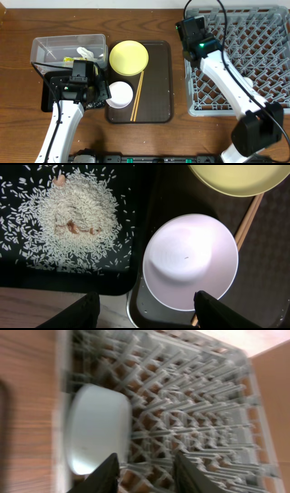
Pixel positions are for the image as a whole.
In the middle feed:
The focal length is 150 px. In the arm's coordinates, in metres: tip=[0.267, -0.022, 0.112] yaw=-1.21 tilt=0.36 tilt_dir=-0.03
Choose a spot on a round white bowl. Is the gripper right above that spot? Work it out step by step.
Round white bowl: pixel (190, 259)
Going straight down, the gripper lands at: (134, 261)
Error right in the picture ≈ 0.085 m
Error up in the picture ≈ -0.001 m
Picture right, in the arm's axes = (cos(yaw), sin(yaw)) = (cos(-1.21), sin(-1.21)) = (0.353, -0.936)
Picture up, in the arm's axes = (-sin(yaw), cos(yaw)) = (0.936, 0.353)
Move = error right × picture right + error up × picture up = 0.085 × (0.353, -0.936) + (-0.001) × (0.936, 0.353) = (0.029, -0.080) m
New position = tip + move = (0.267, -0.022) + (0.029, -0.080) = (0.296, -0.102) m
Distance to move = √(0.029² + (-0.080)²) = 0.085 m
Lined up (within 0.02 m)? 0.085 ≥ 0.02, so no
